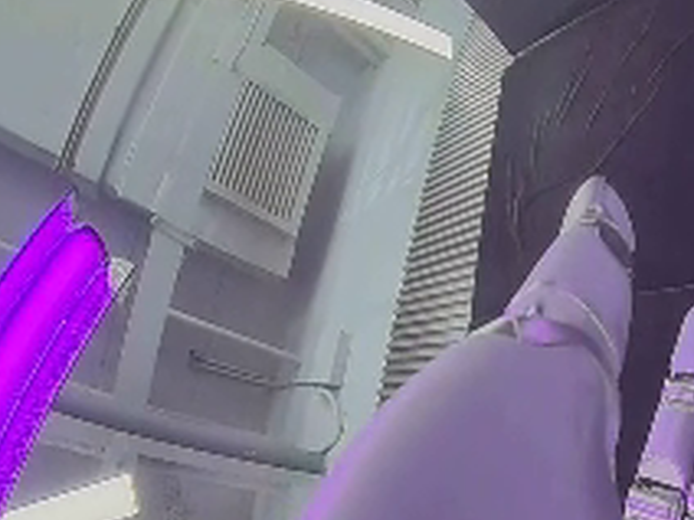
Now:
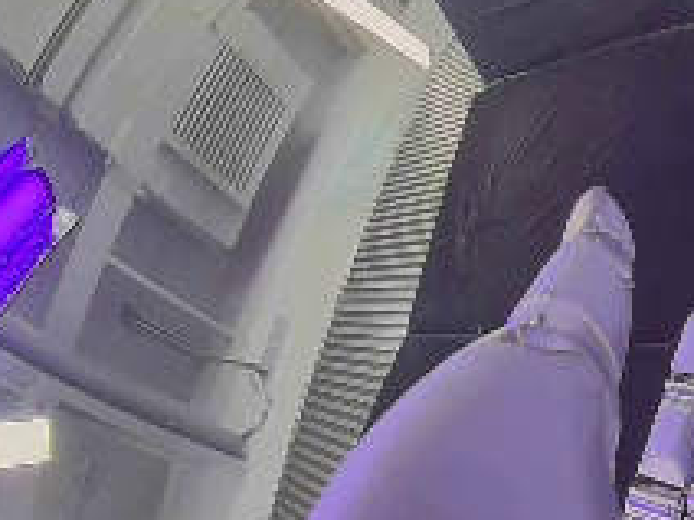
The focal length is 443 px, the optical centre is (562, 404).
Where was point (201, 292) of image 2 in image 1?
[262, 324]
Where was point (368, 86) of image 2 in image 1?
[396, 89]
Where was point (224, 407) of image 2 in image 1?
[300, 428]
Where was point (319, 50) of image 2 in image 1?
[341, 67]
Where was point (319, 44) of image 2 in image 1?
[339, 61]
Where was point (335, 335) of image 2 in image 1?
[399, 337]
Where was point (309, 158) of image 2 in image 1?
[349, 172]
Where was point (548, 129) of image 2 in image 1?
[586, 84]
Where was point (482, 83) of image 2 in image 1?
[511, 56]
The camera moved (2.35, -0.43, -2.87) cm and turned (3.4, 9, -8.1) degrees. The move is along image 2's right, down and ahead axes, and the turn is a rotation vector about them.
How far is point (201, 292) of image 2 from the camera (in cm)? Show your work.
Match in image 1: (262, 324)
Lens distortion: too large to triangulate
Depth ≈ 167.4 cm
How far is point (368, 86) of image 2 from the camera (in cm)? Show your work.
Match in image 1: (396, 89)
Lens distortion: too large to triangulate
Depth ≈ 181.8 cm
